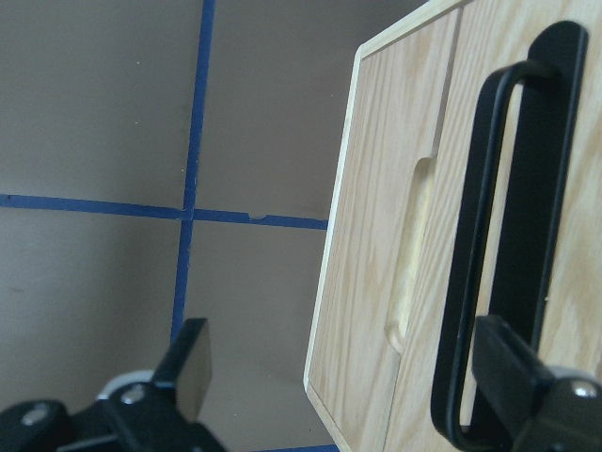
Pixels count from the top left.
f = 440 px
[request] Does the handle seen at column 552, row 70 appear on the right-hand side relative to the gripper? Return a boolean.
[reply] True
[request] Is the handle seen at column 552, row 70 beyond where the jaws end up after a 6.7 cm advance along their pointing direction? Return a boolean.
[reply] False
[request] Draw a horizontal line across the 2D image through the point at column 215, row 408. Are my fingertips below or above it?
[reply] Above
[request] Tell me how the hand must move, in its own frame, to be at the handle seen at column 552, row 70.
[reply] 8.8 cm to the right; 9.6 cm up; 4.5 cm forward
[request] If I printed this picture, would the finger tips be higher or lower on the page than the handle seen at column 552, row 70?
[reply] Lower
